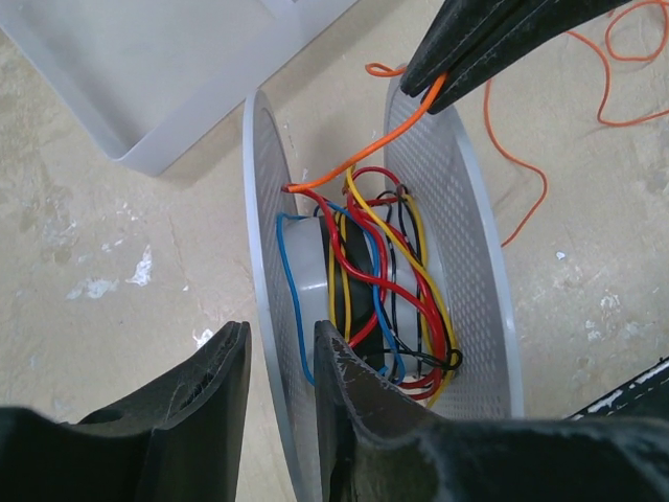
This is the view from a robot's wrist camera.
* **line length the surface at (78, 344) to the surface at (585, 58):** 41.2 centimetres.
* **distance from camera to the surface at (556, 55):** 31.9 centimetres.
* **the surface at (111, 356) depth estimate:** 31.7 centimetres.
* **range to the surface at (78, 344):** 31.7 centimetres.
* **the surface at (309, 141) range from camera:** 31.8 centimetres.
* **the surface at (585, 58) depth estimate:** 31.9 centimetres.
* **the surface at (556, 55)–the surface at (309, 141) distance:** 17.9 centimetres.
